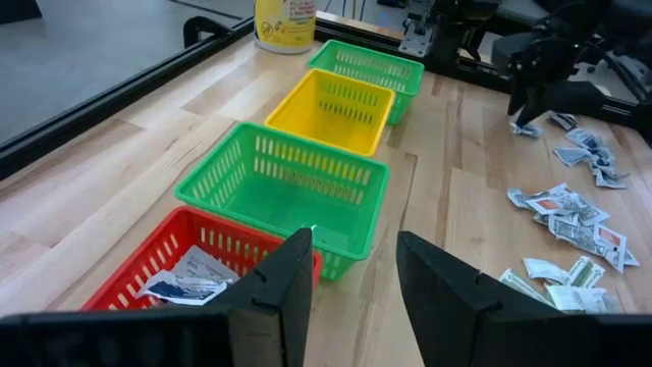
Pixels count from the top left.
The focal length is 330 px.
> Is the point at 228,192 more in the foreground than the point at 198,210? Yes or no?
No.
> Is the point at 562,226 more in the foreground than the point at 315,319? Yes or no?
No.
> Is the point at 487,177 more in the foreground than the point at 551,291? Yes or no?
No.
